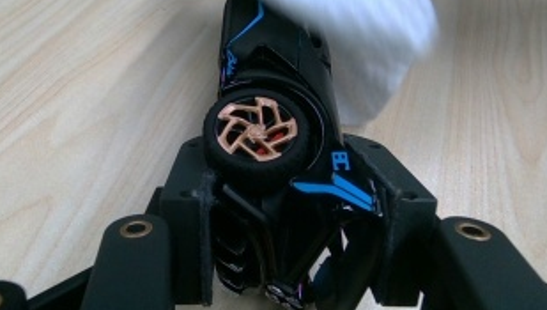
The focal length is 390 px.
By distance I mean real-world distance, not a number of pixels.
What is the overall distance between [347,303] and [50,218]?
0.103 metres

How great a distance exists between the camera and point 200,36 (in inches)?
7.39

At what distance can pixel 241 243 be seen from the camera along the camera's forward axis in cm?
8.3

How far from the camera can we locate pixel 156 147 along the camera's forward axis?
149 mm

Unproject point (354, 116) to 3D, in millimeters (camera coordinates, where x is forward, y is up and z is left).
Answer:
(163, 16, -34)

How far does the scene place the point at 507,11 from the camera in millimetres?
236

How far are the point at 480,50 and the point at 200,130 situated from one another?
15.8 cm

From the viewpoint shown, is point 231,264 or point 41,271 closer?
point 231,264

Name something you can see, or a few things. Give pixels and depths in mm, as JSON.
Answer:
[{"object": "black-and-blue toy car", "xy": [275, 117], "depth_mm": 88}]

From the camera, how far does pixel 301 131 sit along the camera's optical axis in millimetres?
85

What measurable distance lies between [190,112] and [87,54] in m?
0.059

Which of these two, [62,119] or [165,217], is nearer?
[165,217]

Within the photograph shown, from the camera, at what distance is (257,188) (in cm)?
8.1

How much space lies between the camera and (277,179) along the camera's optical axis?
0.081 meters

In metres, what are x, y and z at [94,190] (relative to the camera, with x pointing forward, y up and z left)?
(0.135, -0.013, 0.065)

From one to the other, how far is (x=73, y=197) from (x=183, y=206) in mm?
83

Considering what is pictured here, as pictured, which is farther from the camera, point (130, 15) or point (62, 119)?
point (130, 15)

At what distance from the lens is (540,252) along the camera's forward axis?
14.8cm
